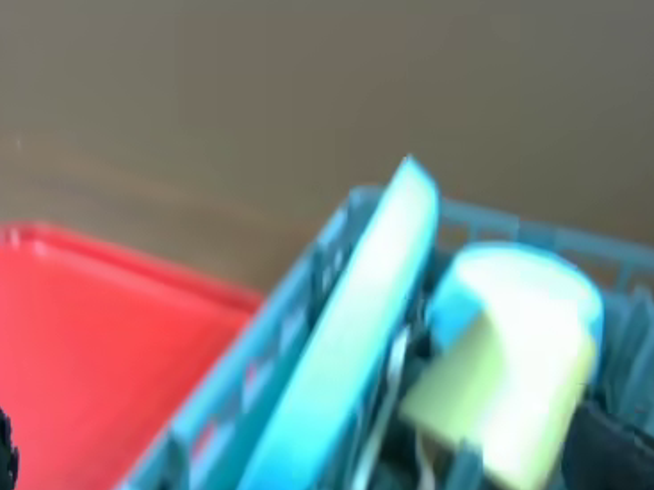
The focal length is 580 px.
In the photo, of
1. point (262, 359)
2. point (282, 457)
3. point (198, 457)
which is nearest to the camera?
point (282, 457)

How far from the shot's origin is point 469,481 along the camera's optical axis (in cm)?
25.2

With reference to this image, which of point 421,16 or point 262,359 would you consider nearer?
point 262,359

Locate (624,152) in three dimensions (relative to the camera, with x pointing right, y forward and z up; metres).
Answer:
(0.275, 0.551, 0.087)

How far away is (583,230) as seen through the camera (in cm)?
58.9

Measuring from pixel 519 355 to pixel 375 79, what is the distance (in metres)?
0.386

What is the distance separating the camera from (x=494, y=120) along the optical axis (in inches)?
22.51

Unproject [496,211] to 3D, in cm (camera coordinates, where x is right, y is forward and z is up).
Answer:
(17.2, 60.5, 3.6)

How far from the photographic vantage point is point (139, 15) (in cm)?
63.5

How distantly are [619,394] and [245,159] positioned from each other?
1.448 feet

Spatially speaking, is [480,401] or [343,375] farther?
[480,401]

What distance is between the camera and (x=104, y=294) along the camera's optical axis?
0.461 metres

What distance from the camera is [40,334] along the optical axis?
0.404 m

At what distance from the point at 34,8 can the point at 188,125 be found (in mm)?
245

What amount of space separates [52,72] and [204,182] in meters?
0.243

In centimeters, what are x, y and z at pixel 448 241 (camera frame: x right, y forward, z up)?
(10.1, 49.6, 0.4)

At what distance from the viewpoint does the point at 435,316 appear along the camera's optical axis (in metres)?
0.406

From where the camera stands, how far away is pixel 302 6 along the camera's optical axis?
581mm

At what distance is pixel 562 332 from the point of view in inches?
11.09

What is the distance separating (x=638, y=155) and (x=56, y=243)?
54.2cm

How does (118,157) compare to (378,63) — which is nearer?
(378,63)

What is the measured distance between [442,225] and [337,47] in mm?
227

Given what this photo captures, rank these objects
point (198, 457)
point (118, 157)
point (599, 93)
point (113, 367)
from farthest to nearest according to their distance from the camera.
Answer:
point (118, 157) > point (599, 93) > point (113, 367) > point (198, 457)
